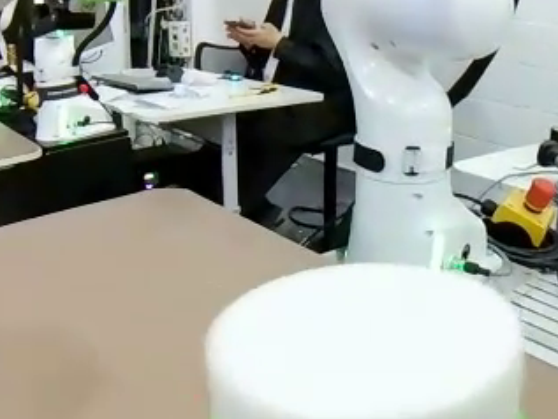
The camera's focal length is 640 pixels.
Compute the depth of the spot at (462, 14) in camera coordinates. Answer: Estimated at 56.8 cm.
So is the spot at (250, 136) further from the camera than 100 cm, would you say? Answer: Yep.
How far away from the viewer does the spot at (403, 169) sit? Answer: About 68.3 cm.
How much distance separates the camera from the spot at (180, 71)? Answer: Looks like 231.7 cm.
